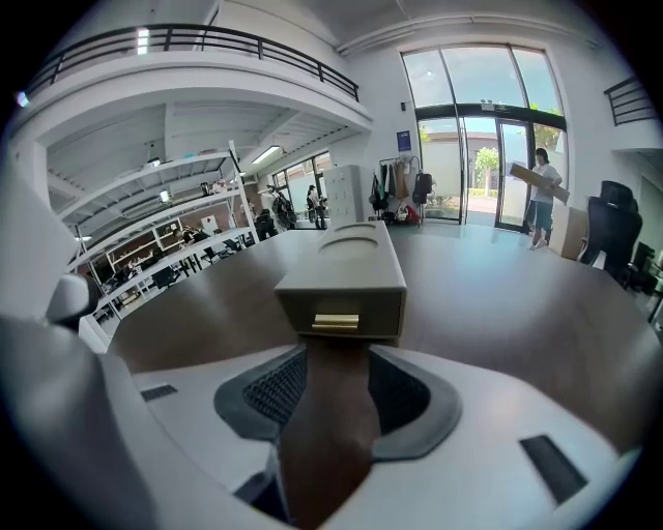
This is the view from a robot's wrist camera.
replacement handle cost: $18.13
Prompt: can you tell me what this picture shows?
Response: a gripper's two dark fingers are reaching toward a pale box with a gold handle on a dark table, with a big open room and a person carrying something behind it.

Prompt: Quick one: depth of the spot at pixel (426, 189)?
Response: 2.77 m

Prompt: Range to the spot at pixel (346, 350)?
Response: 0.15 m

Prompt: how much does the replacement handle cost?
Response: the replacement handle costs $18.13.

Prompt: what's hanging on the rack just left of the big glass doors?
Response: some clothes and bags

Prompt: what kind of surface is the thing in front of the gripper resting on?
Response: it's on a dark brown tabletop.

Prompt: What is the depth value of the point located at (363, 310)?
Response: 0.12 m

